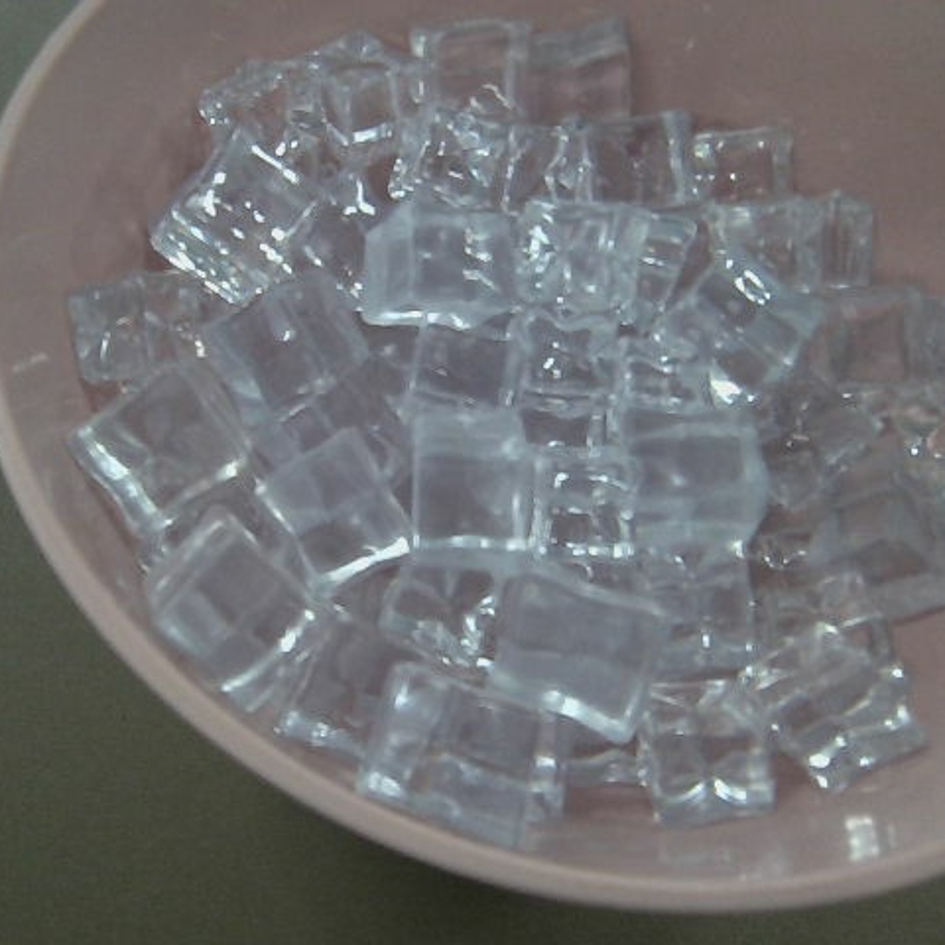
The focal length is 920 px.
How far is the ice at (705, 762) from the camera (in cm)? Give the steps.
Real size: about 2.2 cm
Edges: (695, 683), (713, 821)
Size in pixels = sqrt((713 - 695)^2 + (821 - 683)^2) = 139 px
Depth = focal length * real size / size in pixels = 920 * 2.2 / 139 = 14.6 cm
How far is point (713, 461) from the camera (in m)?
0.173
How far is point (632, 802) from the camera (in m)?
0.152
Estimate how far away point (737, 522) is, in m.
0.168
